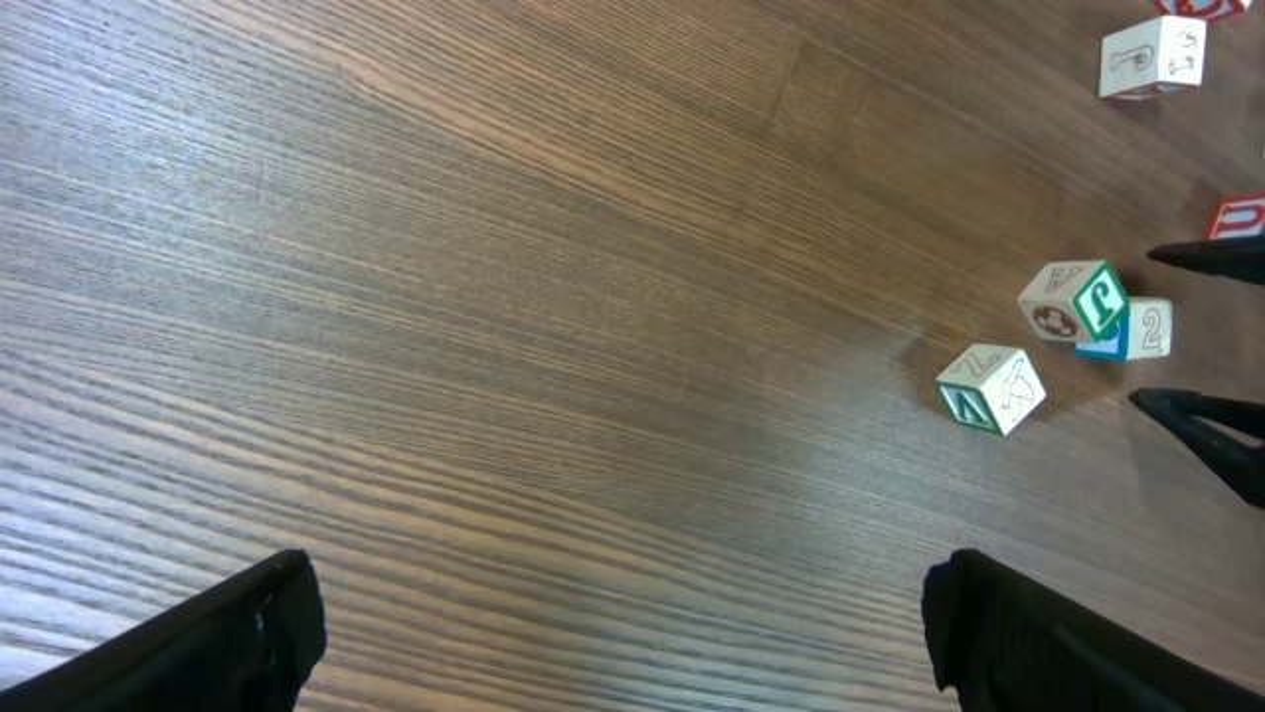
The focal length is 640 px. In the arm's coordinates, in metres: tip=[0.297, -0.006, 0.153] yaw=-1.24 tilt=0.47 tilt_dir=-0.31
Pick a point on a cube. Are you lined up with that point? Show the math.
Cube: pixel (991, 386)
Going straight down, the gripper lands at: (506, 406)
Gap right in the picture ≈ 0.213 m
Gap up in the picture ≈ 0.005 m
Picture right, in the arm's axes = (cos(yaw), sin(yaw)) = (cos(-1.24), sin(-1.24)) = (0.325, -0.946)
Picture up, in the arm's axes = (-sin(yaw), cos(yaw)) = (0.946, 0.325)
Move = gap right * picture right + gap up * picture up = 0.213 * (0.325, -0.946) + 0.005 * (0.946, 0.325) = (0.074, -0.200) m
Target = tip + move = (0.297, -0.006) + (0.074, -0.200) = (0.371, -0.206) m
Length of the move = sqrt(0.074^2 + (-0.200)^2) = 0.213 m
Lined up (within 0.02 m)? 0.213 >= 0.02, so no
